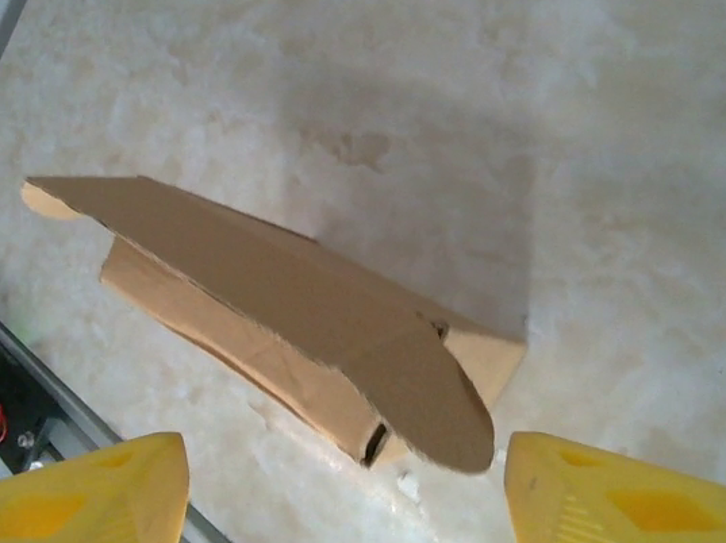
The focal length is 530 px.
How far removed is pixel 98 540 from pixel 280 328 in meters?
0.074

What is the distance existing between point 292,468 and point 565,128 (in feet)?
0.877

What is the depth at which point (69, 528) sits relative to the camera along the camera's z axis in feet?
0.200

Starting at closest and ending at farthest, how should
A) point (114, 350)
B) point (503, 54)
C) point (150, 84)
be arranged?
point (503, 54), point (114, 350), point (150, 84)

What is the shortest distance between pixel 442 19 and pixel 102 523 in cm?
36.3

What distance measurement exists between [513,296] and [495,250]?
0.029m

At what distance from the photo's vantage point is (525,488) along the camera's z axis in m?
0.087

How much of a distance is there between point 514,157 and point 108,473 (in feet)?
0.953

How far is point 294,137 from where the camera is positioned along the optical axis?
0.391m

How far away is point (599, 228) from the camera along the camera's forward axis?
11.44 inches

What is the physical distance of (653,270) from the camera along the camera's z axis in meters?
0.276

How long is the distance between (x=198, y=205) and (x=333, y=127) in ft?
0.619

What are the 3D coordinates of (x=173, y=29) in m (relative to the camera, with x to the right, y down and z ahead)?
(-0.173, -0.222, 0.472)

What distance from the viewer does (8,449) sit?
455mm

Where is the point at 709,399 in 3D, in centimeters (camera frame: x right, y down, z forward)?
(16.4, 6.0, 25.7)

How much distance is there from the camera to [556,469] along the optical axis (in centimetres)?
7.7

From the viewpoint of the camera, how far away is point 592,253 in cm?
29.0

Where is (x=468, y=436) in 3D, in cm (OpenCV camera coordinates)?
(2.8, 4.4, 14.2)

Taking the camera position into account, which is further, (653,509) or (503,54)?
(503,54)

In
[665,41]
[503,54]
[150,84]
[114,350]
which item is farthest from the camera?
[150,84]

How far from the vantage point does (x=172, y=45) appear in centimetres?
47.0

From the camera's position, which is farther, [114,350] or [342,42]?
[114,350]
